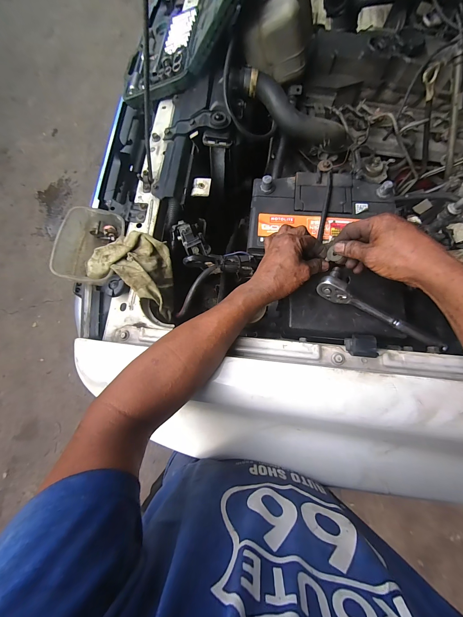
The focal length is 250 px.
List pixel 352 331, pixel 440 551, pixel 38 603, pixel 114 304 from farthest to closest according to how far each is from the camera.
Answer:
1. pixel 440 551
2. pixel 114 304
3. pixel 352 331
4. pixel 38 603

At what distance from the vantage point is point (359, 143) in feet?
1.918

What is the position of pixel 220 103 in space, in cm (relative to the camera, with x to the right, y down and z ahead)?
(-2.2, -40.4, 48.7)

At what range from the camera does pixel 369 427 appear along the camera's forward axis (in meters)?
0.302

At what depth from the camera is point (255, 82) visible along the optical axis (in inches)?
19.49

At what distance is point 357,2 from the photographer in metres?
0.616

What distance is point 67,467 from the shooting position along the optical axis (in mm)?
203

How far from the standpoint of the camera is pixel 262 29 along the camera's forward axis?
457 millimetres

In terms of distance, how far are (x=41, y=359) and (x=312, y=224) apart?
153.0cm

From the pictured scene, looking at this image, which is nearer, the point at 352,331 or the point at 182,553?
the point at 182,553

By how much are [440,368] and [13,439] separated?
5.558ft

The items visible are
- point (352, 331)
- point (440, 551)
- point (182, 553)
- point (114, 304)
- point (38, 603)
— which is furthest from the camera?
point (440, 551)

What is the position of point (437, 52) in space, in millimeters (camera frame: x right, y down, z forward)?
(450, -560, 539)

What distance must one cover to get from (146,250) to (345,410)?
0.398 m

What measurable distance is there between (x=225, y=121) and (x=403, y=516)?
1.666 metres

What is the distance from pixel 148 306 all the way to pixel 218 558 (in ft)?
1.119

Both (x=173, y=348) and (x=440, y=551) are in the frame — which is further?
(x=440, y=551)

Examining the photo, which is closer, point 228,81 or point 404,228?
point 404,228

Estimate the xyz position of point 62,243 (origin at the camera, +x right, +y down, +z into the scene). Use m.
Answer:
(-0.309, -0.120, 0.451)

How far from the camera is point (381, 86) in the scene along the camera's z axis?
582mm

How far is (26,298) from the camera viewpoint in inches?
55.76

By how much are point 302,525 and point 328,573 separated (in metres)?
0.045

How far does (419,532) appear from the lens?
109.4 cm
